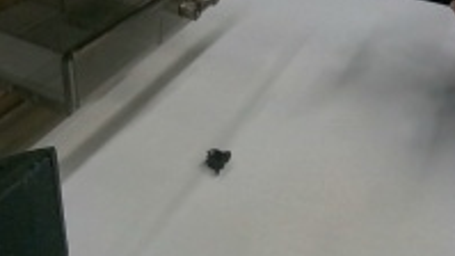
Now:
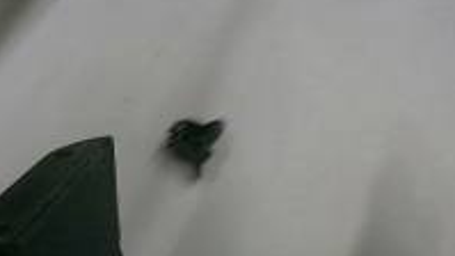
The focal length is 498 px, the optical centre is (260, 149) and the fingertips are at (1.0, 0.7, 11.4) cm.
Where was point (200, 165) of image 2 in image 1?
[218, 171]
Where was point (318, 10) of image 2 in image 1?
[282, 117]
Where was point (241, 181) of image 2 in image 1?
[237, 178]
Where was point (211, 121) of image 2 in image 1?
[225, 151]
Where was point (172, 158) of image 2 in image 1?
[206, 167]
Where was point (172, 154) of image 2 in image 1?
[206, 163]
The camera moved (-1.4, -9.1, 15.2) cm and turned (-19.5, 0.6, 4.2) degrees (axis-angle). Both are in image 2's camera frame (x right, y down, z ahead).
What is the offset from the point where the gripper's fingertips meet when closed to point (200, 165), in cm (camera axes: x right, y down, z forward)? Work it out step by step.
Match in image 1: (218, 171)
Lens distortion: small
With the camera's turn undone = (218, 171) rotated by (19.5, -0.6, -4.2) degrees = (206, 1)
Parallax in y = 1 - 165 = -164 px
Pixels from centre = 1 - 149 = -148 px
Depth = (focal length * move down - pixels from centre * move ahead) / parallax = (498 * (-9.1) - (-148) * 15.2) / (-164) = (-4531.8 - (-2249.6)) / (-164) = -2282.2 / (-164) = 13.9 cm
Right of the camera = (x - centre x) * depth / focal length = (200 - 260) * 13.9 / 498 = -1.7 cm
Down from the camera = (y - centre y) * depth / focal length = (165 - 149) * 13.9 / 498 = 0.4 cm
Offset = (right, down, depth) - fingertips = (-1.7, 0.4, 13.9) - (1.0, 0.7, 11.4) = (-2.7, -0.3, 2.5) cm
Would the fingertips close on that exact spot? no
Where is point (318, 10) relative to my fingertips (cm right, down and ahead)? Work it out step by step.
Match in image 1: (282, 117)
Lens distortion: small
With the camera's turn undone = (282, 117) rotated by (19.5, -0.6, -4.2) degrees = (269, -66)
Parallax in y = -66 - 10 = -76 px
Pixels from centre = -66 - 149 = -215 px
Depth = (focal length * move down - pixels from centre * move ahead) / parallax = (498 * (-9.1) - (-215) * 15.2) / (-76) = (-4531.8 - (-3268)) / (-76) = -1263.8 / (-76) = 16.6 cm
Right of the camera = (x - centre x) * depth / focal length = (318 - 260) * 16.6 / 498 = 1.9 cm
Down from the camera = (y - centre y) * depth / focal length = (10 - 149) * 16.6 / 498 = -4.6 cm
Offset = (right, down, depth) - fingertips = (1.9, -4.6, 16.6) - (1.0, 0.7, 11.4) = (0.9, -5.3, 5.2) cm
Would the fingertips close on that exact spot? no
